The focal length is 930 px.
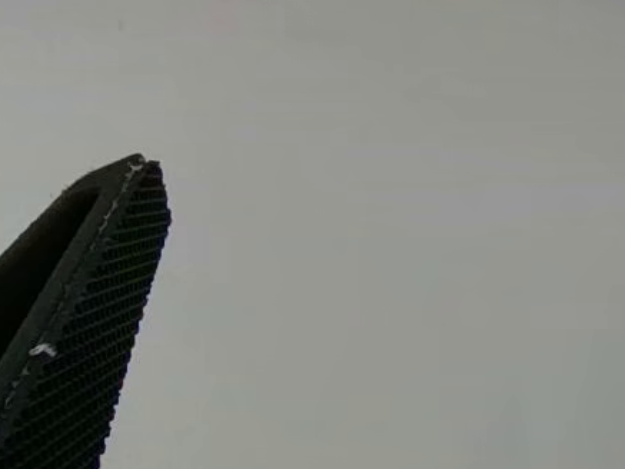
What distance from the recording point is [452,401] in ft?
0.886

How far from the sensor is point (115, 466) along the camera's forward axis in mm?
264

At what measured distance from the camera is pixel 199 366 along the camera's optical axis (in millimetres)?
292

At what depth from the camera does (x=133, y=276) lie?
0.381 ft

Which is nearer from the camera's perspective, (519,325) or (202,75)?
(519,325)

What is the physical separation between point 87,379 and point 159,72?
351 mm

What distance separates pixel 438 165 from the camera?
1.189ft

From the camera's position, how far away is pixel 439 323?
0.968 feet

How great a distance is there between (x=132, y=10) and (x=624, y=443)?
0.341m

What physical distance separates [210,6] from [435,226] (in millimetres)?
214

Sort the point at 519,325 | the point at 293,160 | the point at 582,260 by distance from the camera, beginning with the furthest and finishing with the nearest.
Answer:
the point at 293,160
the point at 582,260
the point at 519,325

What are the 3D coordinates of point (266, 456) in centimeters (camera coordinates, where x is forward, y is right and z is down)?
(26.2, -1.2, 6.1)

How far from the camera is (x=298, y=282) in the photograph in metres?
0.316

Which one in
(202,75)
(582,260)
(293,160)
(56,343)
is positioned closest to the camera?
(56,343)

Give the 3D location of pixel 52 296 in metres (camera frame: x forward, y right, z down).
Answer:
(0.100, -0.026, 0.006)

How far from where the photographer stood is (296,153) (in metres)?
0.376

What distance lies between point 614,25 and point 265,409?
0.276 m

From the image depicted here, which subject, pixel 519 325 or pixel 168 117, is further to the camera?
pixel 168 117

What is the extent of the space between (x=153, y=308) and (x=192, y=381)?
0.036m

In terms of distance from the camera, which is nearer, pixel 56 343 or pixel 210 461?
pixel 56 343

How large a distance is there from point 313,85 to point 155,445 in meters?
0.199

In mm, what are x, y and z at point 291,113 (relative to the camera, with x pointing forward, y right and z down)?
(400, -8, -51)

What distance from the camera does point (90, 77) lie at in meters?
0.437
